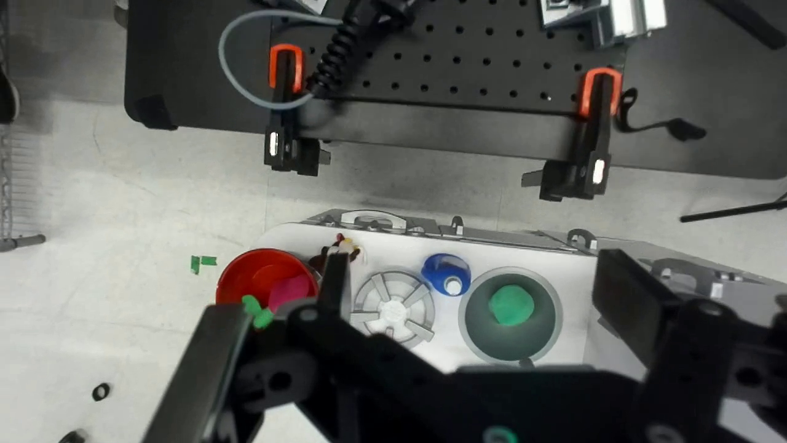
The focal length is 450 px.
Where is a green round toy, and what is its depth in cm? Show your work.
Location: (512, 306)
Endpoints: (500, 288), (523, 321)
Apparent size = sqrt((523 - 500)**2 + (321 - 288)**2) = 40 px
Real size ~ 6.7 cm
Distance from the camera = focal length * real size / apparent size = 450 * 6.7 / 40 = 75.4 cm
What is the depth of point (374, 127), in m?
0.411
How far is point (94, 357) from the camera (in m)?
1.284
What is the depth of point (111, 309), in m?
1.266
